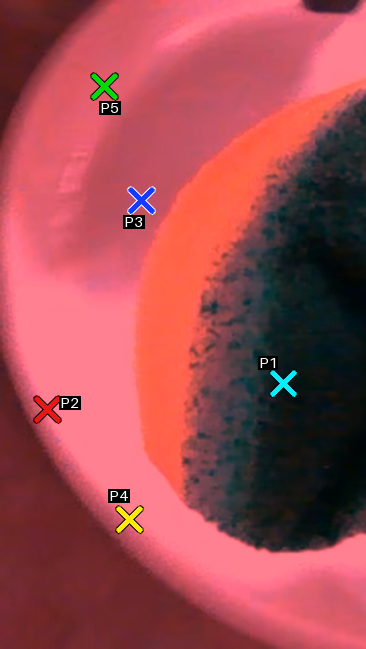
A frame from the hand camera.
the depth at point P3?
17.4cm
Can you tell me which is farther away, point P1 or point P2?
Point P2
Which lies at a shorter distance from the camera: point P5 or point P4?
Point P4
